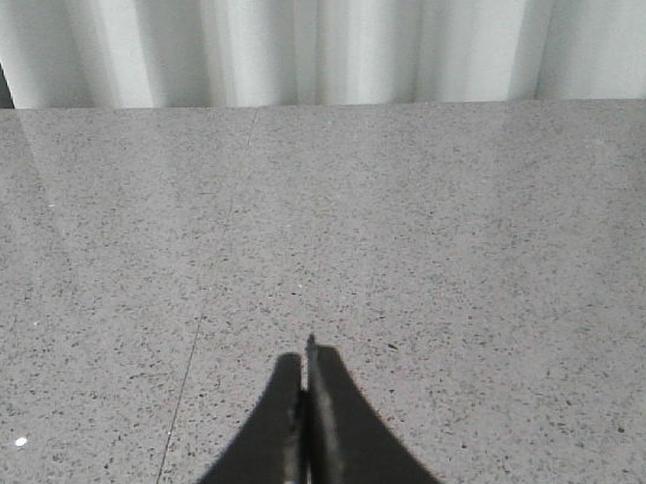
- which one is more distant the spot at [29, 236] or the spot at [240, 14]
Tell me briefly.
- the spot at [240, 14]
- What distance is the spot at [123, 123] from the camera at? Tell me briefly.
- 62.4 centimeters or so.
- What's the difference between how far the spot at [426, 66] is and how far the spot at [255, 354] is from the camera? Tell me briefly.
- About 30.6 centimeters.
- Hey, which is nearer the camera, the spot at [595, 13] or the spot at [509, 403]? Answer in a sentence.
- The spot at [509, 403] is closest.
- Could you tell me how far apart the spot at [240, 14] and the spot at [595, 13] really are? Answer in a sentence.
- They're about 36.7 centimeters apart.
